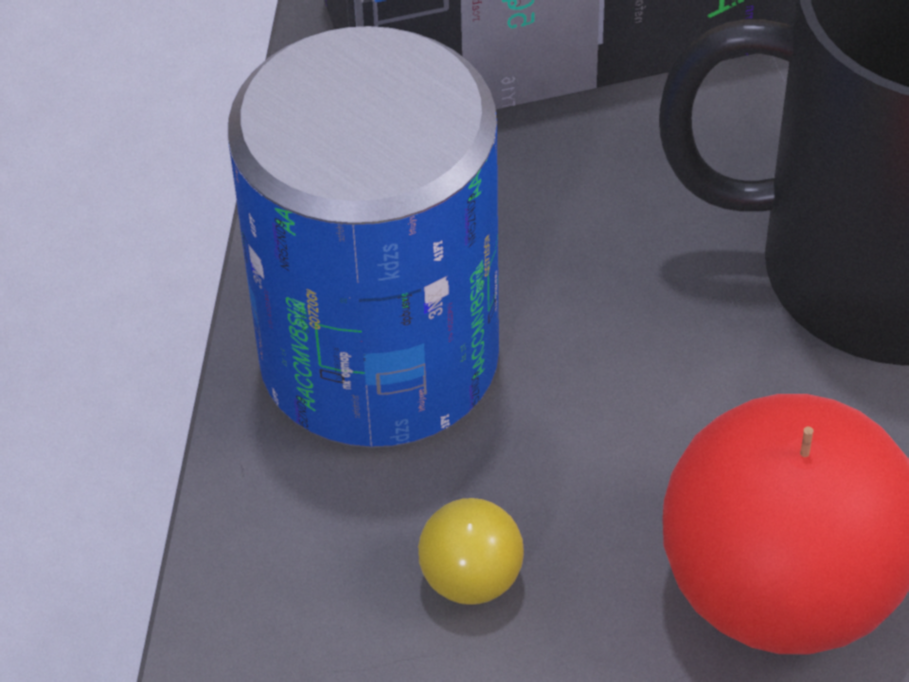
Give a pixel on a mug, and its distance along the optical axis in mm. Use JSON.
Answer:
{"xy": [821, 166], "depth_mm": 674}

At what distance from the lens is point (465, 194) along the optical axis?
630 mm

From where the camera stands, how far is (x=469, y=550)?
0.647 m

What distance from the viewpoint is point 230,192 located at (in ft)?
6.566

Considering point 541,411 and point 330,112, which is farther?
point 541,411

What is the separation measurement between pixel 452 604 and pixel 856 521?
12.4 cm

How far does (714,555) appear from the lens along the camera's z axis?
0.619m

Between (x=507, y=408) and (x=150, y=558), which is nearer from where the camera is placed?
(x=507, y=408)

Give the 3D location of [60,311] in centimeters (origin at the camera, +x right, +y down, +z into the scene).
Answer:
(-32.5, -2.5, 192.3)

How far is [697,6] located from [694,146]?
0.277ft

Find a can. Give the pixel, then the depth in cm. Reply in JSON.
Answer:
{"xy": [369, 232], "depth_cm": 62.2}

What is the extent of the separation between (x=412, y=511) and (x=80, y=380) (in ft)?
4.014

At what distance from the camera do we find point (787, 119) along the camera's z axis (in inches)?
27.10

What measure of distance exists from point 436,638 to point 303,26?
253 millimetres

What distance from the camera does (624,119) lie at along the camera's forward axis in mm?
786

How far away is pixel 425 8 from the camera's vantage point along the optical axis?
745 millimetres

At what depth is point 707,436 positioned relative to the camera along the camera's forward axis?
0.636 meters

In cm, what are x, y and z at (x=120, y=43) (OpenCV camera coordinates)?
(-30.3, -27.0, 211.8)

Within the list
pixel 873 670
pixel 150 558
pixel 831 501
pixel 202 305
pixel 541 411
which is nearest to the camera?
pixel 831 501
